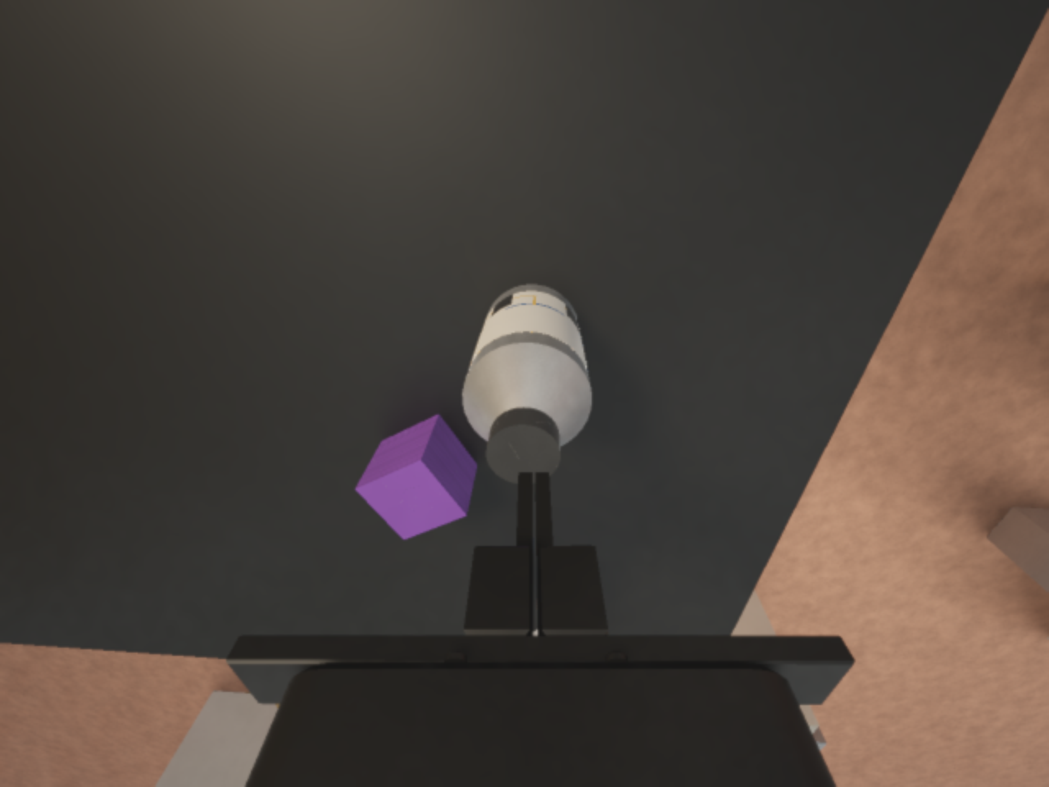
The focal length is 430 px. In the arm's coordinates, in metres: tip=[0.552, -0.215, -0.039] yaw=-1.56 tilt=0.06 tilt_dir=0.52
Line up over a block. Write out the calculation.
Block: pixel (420, 477)
Spot straight below the gripper: (535, 443)
Offset right in the image ≈ -0.080 m
Offset up in the image ≈ -0.088 m
Image right, in the arm's axes = (cos(yaw), sin(yaw)) = (cos(-1.56), sin(-1.56)) = (0.011, -1.000)
Image up, in the arm's axes = (-sin(yaw), cos(yaw)) = (1.000, 0.011)
Move = offset right · image right + offset up · image up = -0.080 · (0.011, -1.000) + (-0.088) · (1.000, 0.011) = (-0.089, 0.079) m
Goal = tip + move = (0.552, -0.215) + (-0.089, 0.079) = (0.463, -0.136) m
Distance to move = √((-0.089)² + 0.079²) = 0.119 m
Lined up before moving (within 0.02 m)? 0.119 ≥ 0.02, so no
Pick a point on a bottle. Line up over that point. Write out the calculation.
Bottle: pixel (528, 381)
Spot straight below the gripper: (535, 443)
Offset right in the image ≈ -0.004 m
Offset up in the image ≈ 0.014 m
Image right, in the arm's axes = (cos(yaw), sin(yaw)) = (cos(-1.56), sin(-1.56)) = (0.011, -1.000)
Image up, in the arm's axes = (-sin(yaw), cos(yaw)) = (1.000, 0.011)
Move = offset right · image right + offset up · image up = -0.004 · (0.011, -1.000) + 0.014 · (1.000, 0.011) = (0.014, 0.004) m
Goal = tip + move = (0.552, -0.215) + (0.014, 0.004) = (0.566, -0.211) m
Distance to move = √(0.014² + 0.004²) = 0.015 m
Lined up before moving (within 0.02 m)? 0.015 < 0.02, so yes
